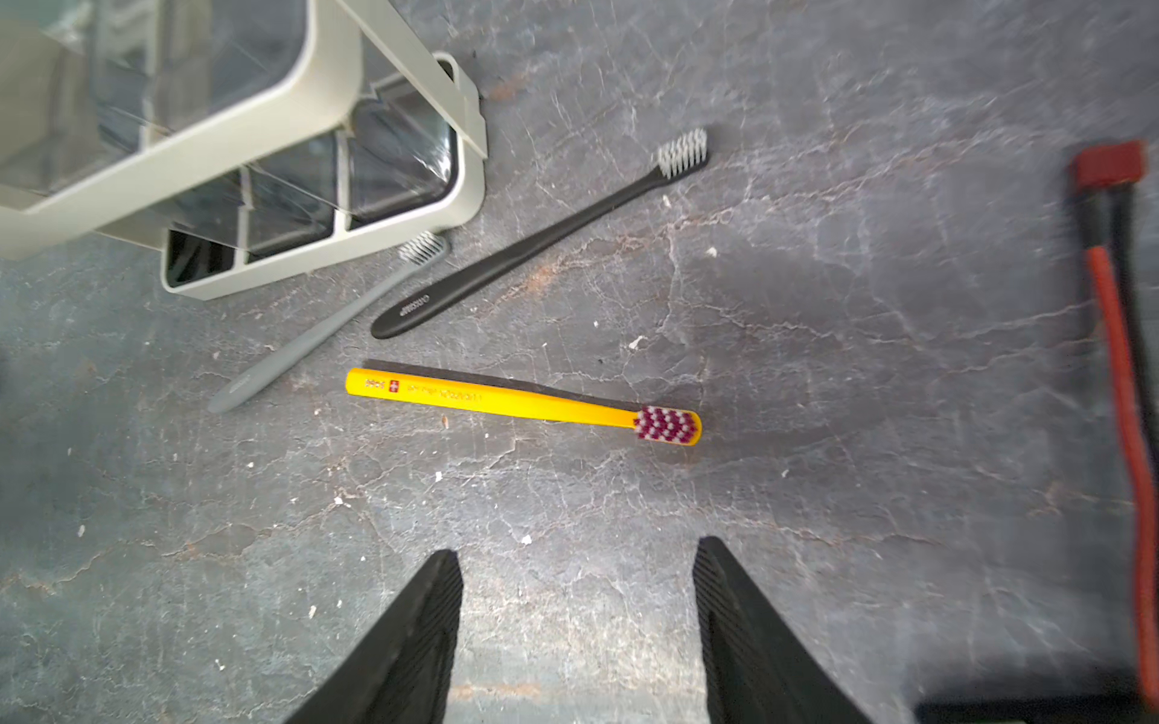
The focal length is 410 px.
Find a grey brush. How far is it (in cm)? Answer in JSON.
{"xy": [428, 247], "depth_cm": 20.5}
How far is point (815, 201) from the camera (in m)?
0.162
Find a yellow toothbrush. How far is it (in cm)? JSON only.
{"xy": [658, 423], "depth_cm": 15.5}
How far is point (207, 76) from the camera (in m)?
0.137
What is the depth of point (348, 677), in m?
0.062
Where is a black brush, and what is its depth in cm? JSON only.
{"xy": [682, 157], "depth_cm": 16.7}
